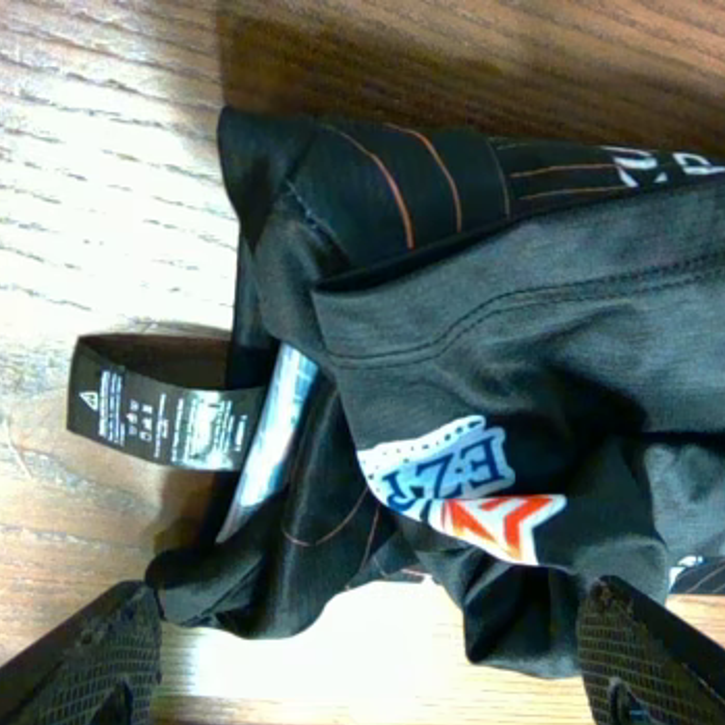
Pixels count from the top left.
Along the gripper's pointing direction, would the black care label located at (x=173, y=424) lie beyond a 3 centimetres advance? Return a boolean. True
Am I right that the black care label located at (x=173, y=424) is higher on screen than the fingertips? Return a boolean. True.
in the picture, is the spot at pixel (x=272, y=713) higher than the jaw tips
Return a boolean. False.
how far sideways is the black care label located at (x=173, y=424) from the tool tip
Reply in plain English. The lateral offset of the black care label located at (x=173, y=424) from the gripper fingertips is 4.8 centimetres left.
